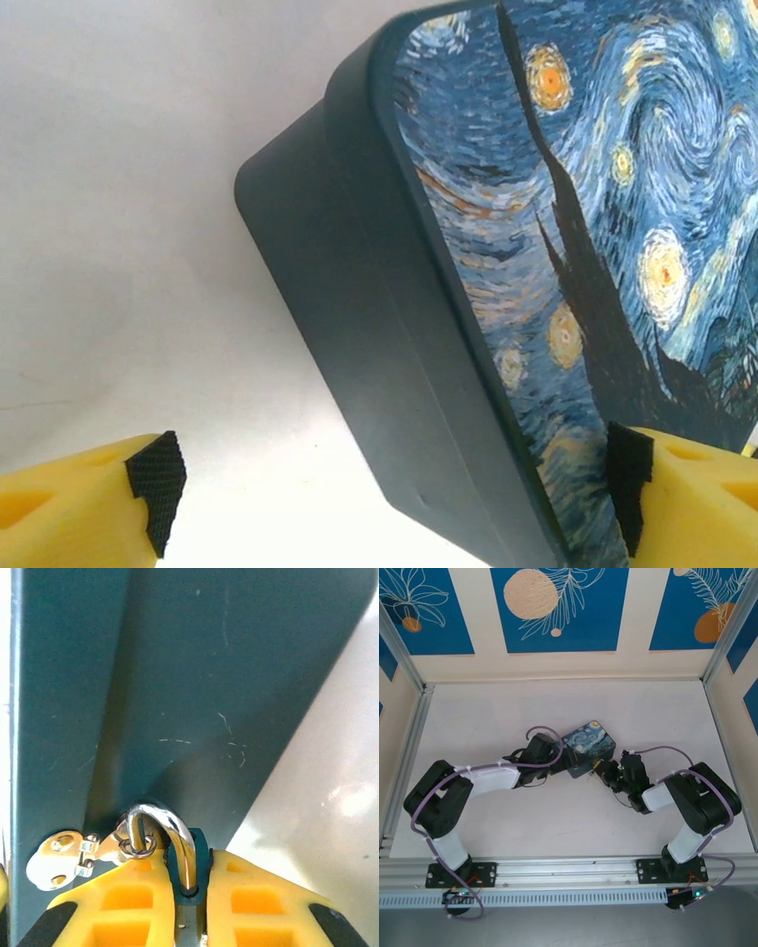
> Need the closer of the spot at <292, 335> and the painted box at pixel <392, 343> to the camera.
painted box at pixel <392, 343>
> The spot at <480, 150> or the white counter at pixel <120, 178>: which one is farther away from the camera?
white counter at pixel <120, 178>
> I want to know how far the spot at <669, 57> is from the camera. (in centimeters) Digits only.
10.9
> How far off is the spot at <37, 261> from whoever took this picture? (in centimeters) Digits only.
10.0
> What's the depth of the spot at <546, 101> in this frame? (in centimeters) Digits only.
8.4
